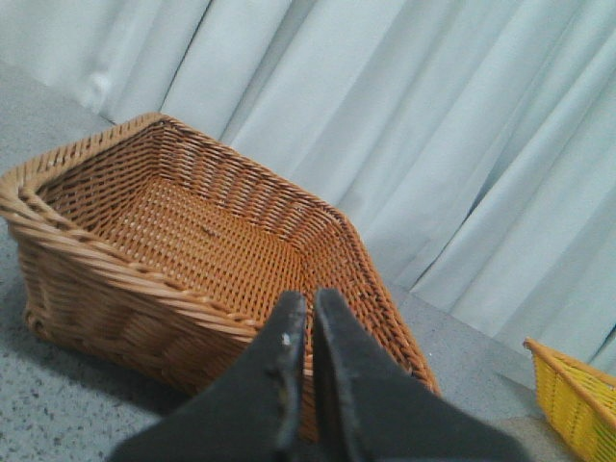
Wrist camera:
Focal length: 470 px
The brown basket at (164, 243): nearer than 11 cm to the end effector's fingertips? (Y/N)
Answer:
N.
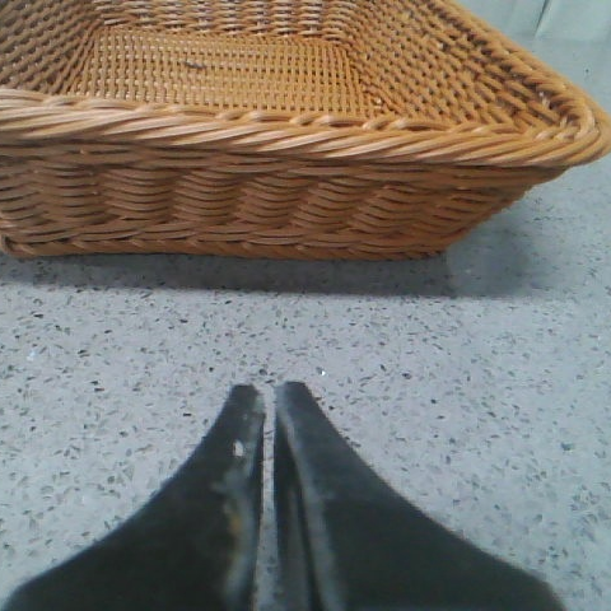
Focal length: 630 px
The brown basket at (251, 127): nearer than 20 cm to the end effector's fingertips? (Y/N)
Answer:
Y.
